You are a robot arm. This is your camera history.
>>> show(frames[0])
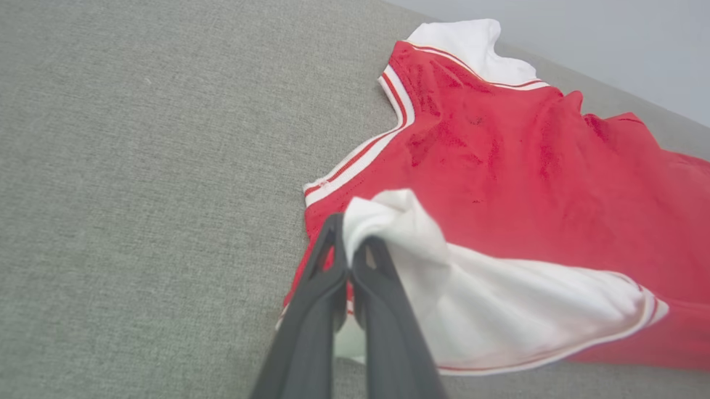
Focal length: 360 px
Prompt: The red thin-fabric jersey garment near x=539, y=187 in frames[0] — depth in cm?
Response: 27.5cm

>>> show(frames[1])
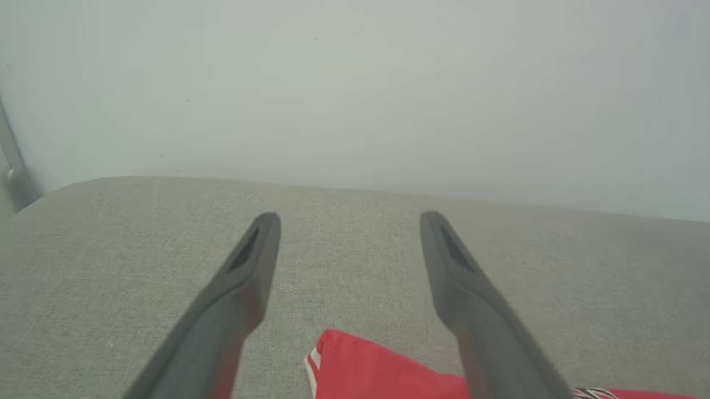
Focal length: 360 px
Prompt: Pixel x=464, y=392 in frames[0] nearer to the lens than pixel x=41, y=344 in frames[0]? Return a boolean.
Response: false

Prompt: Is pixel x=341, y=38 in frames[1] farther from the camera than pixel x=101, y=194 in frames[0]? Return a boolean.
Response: true

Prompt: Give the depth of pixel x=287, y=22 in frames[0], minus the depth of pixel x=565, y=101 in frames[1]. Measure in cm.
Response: -27.6cm

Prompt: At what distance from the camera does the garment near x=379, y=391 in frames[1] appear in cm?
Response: 20.7cm

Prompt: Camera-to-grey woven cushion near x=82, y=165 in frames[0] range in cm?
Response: 19.4cm

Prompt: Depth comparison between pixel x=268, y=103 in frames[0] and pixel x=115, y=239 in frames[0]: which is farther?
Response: pixel x=268, y=103 in frames[0]

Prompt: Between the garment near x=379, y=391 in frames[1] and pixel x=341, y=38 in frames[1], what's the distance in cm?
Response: 51.2cm

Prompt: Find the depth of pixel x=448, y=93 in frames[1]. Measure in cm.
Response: 59.8cm

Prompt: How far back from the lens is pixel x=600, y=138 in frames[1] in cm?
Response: 63.2cm

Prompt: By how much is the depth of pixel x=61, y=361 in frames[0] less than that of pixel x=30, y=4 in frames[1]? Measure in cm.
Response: 40.3cm

